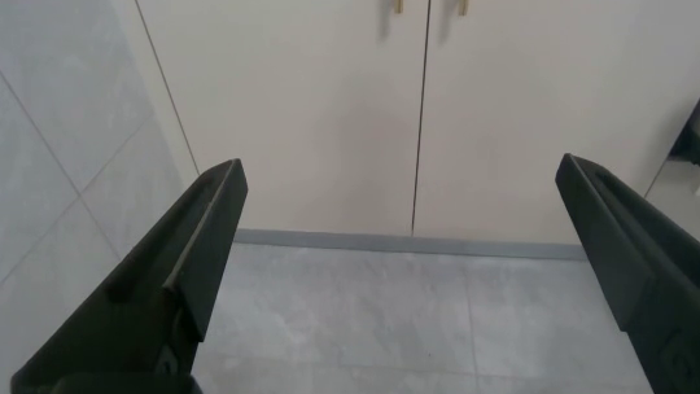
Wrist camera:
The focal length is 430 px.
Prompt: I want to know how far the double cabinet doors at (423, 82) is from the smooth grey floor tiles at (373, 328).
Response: 50.0 cm

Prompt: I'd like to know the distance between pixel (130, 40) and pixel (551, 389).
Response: 91.3 cm

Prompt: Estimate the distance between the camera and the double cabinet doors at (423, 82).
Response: 65.1 cm

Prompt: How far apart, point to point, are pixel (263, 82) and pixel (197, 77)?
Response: 10.5 cm

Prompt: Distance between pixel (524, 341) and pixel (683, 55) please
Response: 56.0 cm

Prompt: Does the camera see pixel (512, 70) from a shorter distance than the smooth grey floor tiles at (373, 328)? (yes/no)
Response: yes

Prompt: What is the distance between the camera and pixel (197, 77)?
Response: 68.4 cm

